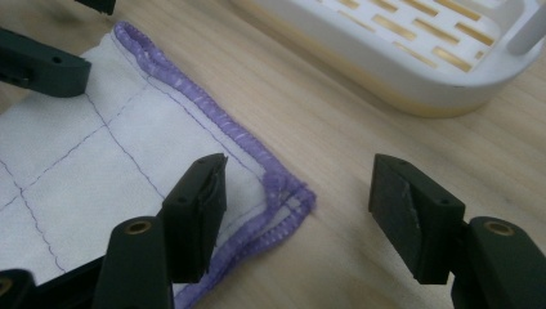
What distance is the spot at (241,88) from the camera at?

Approx. 0.141 meters.

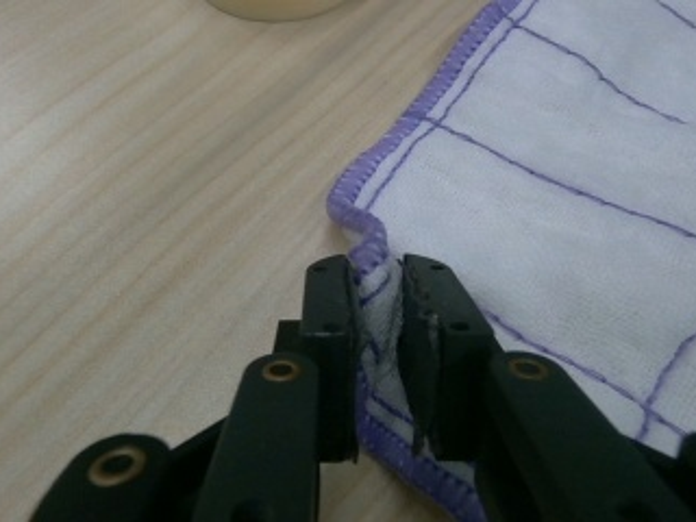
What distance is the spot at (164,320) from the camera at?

Approx. 0.115 meters.

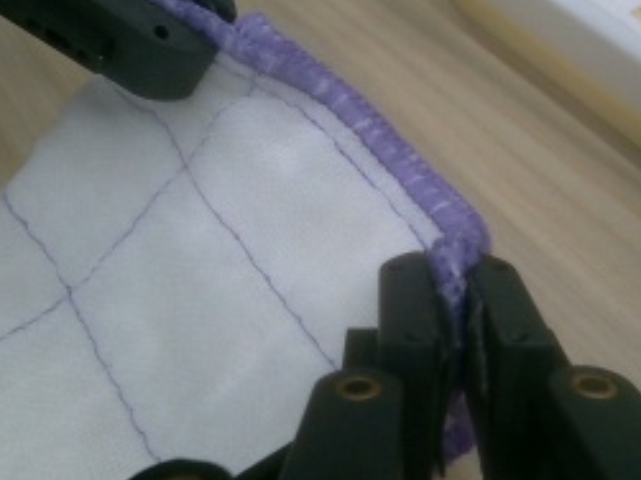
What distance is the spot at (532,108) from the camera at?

Approx. 0.161 meters.

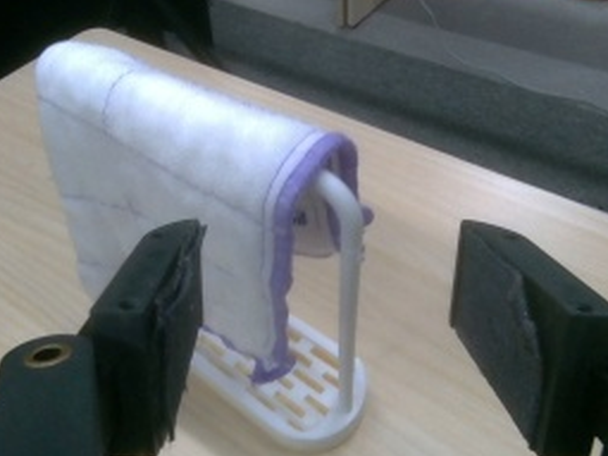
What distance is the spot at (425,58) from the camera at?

Approx. 1.625 meters.

